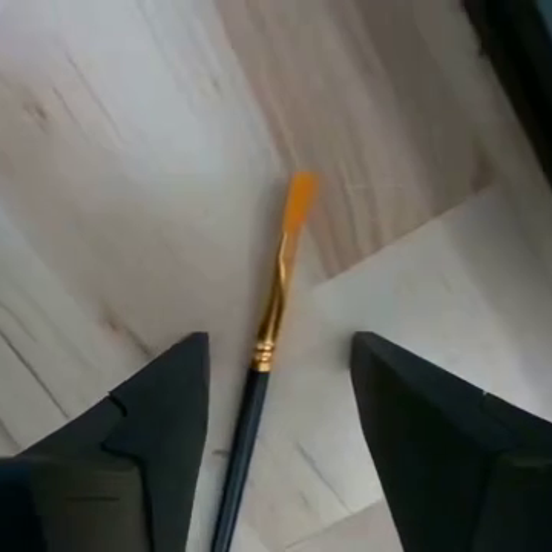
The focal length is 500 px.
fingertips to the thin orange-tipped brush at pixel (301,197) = 0.03 meters
